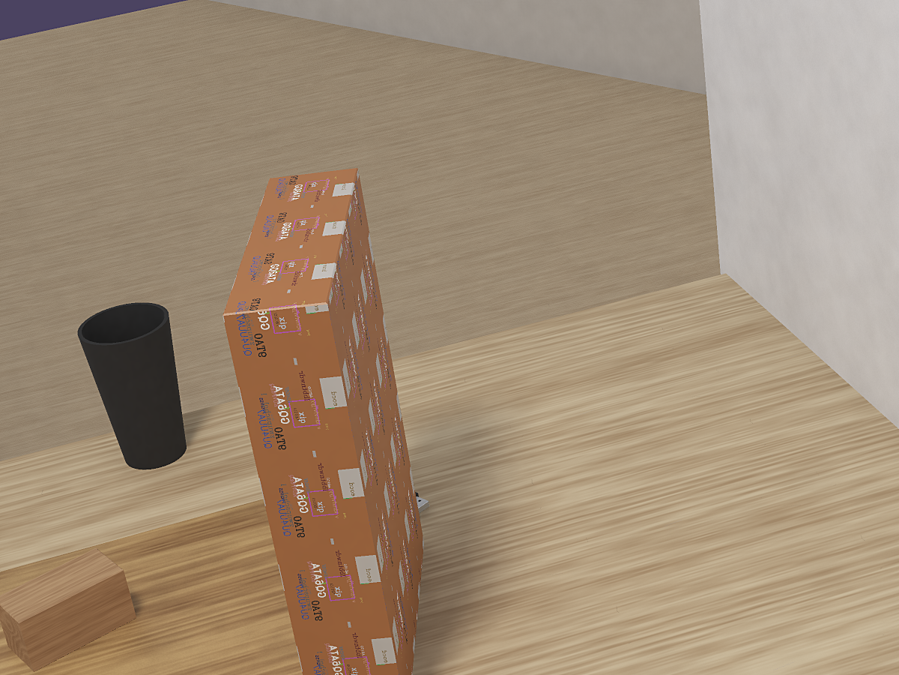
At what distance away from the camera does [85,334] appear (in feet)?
4.219

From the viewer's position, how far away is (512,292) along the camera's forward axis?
3.278 m

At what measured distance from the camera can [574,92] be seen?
13.793 ft

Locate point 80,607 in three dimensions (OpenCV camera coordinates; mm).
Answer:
(-233, 170, 1108)

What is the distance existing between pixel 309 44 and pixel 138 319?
11.930ft

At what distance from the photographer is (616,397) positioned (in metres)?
1.307

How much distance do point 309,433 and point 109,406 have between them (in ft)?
1.336

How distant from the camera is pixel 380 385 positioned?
1.045 metres

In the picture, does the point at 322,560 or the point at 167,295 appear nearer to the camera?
the point at 322,560

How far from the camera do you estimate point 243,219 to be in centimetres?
378.5

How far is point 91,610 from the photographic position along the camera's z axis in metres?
1.114

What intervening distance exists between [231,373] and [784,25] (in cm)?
203.5

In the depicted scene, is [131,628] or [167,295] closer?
[131,628]

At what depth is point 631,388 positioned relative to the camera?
4.316 feet

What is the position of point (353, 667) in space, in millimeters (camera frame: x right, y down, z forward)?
(-54, 186, 990)

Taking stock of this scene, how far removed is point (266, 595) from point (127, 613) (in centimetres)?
9.0

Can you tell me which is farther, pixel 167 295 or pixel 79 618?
pixel 167 295
